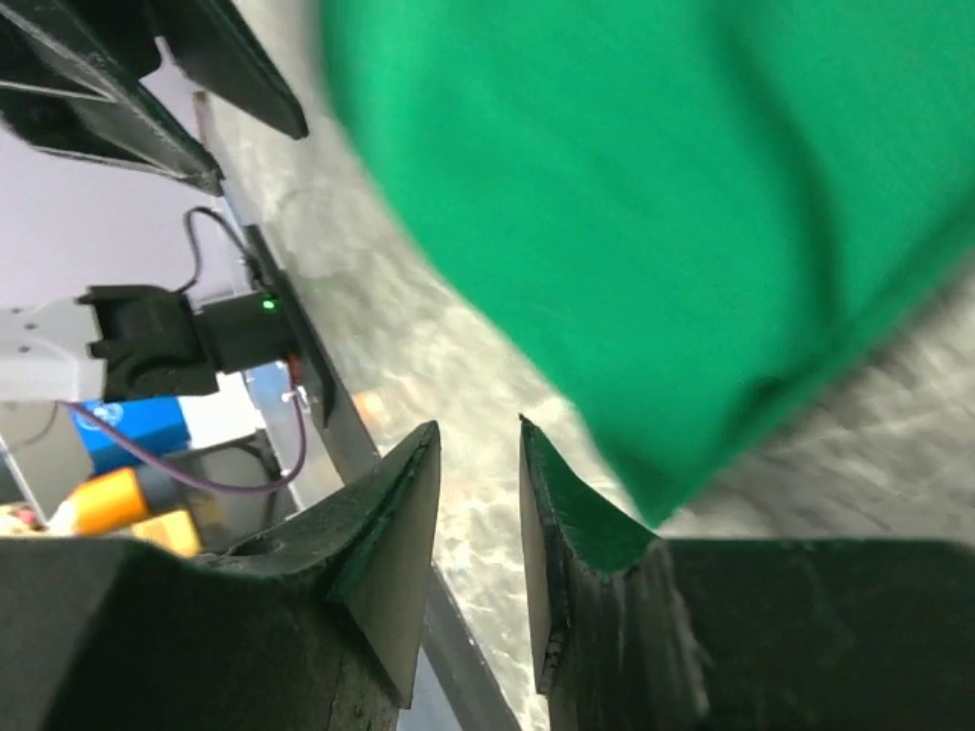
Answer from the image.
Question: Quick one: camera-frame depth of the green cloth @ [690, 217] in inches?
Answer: 4.8 inches.

